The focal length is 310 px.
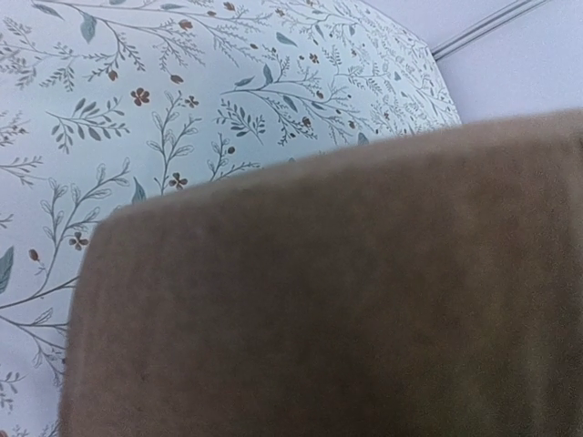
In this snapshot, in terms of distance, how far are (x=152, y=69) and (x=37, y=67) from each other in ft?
0.33

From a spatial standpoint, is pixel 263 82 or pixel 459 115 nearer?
pixel 263 82

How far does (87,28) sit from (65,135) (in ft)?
0.36

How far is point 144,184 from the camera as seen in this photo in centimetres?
21.0

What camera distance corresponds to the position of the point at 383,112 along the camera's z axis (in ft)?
1.42

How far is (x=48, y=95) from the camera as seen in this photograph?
0.17m

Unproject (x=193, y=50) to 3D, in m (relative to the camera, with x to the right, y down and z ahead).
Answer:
(-0.091, -0.157, 0.261)

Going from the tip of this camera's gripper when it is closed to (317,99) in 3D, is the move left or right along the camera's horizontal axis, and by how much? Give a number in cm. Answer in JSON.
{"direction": "right", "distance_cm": 3.3}

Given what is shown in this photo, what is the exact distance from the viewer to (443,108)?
60.5 centimetres

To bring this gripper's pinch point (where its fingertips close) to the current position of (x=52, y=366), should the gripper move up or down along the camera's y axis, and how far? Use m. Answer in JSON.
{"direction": "down", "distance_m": 0.044}

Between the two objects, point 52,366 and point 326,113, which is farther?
point 326,113

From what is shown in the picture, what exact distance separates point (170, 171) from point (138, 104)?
0.208ft

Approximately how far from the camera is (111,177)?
195 mm

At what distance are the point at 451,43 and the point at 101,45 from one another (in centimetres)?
84.0

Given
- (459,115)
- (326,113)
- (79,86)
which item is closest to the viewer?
(79,86)

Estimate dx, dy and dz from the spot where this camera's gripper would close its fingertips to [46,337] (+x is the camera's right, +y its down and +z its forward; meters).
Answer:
(-0.153, 0.025, 0.051)

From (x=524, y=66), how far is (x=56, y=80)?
891mm

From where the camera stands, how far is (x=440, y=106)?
600mm

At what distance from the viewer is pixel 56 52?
0.592 feet

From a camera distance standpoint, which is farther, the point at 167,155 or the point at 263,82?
the point at 263,82

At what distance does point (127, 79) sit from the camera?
0.22 m

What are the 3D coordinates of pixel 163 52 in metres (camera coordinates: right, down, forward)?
(-0.114, -0.148, 0.242)

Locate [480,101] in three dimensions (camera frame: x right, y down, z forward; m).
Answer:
(0.499, -0.293, 0.668)

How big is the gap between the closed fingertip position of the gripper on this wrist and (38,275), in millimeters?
170

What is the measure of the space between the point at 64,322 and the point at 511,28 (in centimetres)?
98.9

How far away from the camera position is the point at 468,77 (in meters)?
0.68

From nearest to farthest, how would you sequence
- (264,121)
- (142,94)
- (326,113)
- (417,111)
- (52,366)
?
(52,366) → (142,94) → (264,121) → (326,113) → (417,111)
